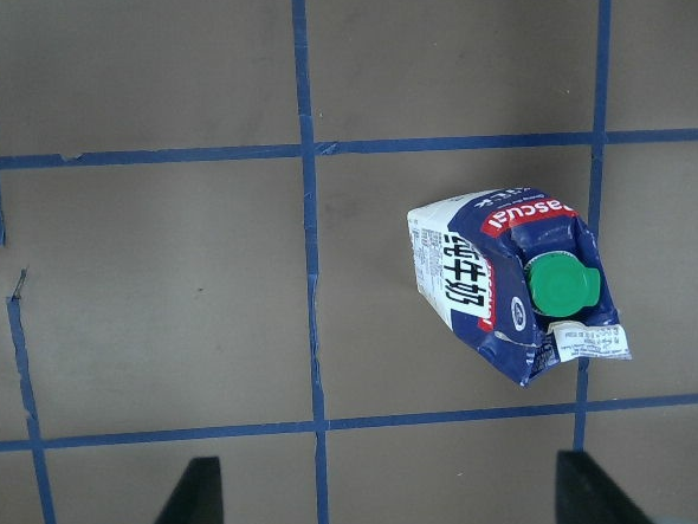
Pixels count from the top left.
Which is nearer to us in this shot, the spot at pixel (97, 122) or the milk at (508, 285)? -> The milk at (508, 285)
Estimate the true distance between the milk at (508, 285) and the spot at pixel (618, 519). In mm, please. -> Approximately 185 mm
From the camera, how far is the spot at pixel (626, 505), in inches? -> Approximately 4.5 in
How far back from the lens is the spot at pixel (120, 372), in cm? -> Approximately 46.0 cm
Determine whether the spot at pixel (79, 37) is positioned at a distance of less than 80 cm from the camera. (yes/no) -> Yes
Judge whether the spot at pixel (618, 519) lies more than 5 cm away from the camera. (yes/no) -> Yes
